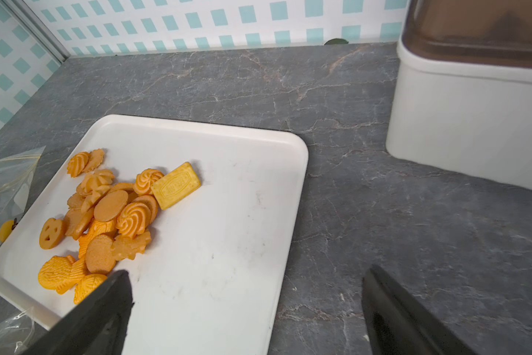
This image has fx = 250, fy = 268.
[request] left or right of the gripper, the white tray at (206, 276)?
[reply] left
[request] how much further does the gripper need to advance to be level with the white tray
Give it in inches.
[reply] 4.5
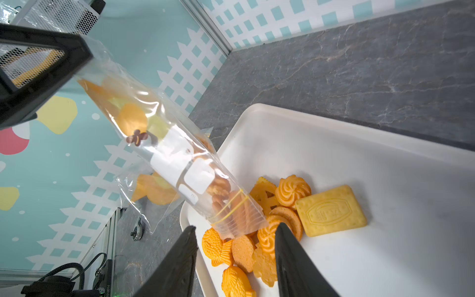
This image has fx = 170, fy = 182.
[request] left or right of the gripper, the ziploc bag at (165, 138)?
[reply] left
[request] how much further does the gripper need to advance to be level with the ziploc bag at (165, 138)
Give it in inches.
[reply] 2.6
